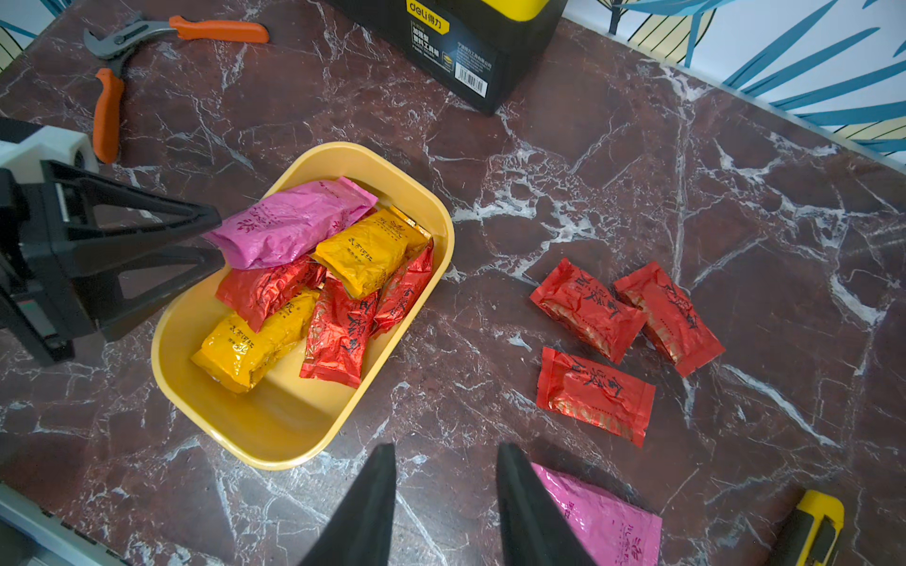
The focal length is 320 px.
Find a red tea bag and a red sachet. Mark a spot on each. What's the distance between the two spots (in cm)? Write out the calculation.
Red tea bag: at (583, 390), depth ≈ 29.5 cm
Red sachet: at (677, 333), depth ≈ 31.1 cm
Difference in the image plane ≈ 11.0 cm
Depth difference = 31.1 - 29.5 = 1.6 cm
Total distance = √(difference in the image plane² + depth difference²) = √(11.0² + 1.6²) = 11.1 cm
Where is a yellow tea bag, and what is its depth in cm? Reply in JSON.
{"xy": [237, 354], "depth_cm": 26.7}
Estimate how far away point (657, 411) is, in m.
0.319
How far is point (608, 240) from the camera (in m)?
0.359
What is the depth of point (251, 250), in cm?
23.3
